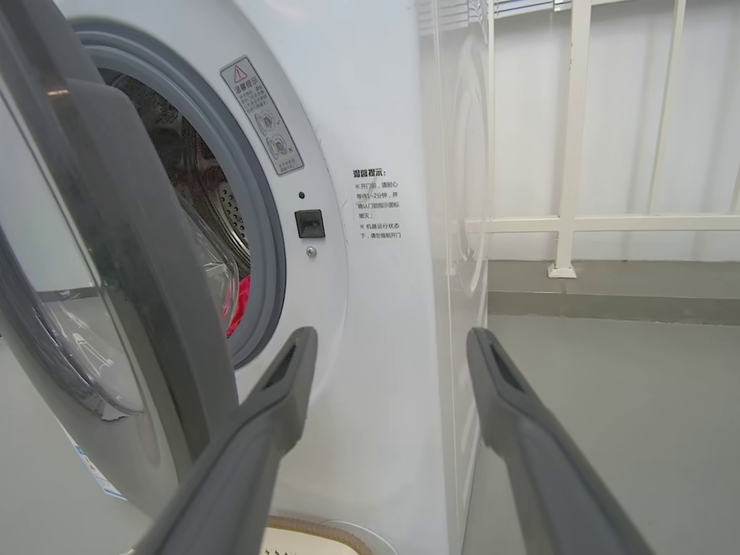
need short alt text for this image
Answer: Gripper view of a white front-loading washing machine with its door open, next to a white railing.
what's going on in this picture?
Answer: A gripper with two grey fingers is in front of a white front-loading washer whose door is open, with a white railing and grey floor off to the right.
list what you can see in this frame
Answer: An open white washing machine with something red in the drum, grey gripper fingers, a white railing, a grey floor and part of a basket-like item at the bottom.
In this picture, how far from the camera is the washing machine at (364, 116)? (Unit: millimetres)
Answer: 244mm
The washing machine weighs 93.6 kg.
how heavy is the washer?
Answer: The washer weighs 93.6 kg.
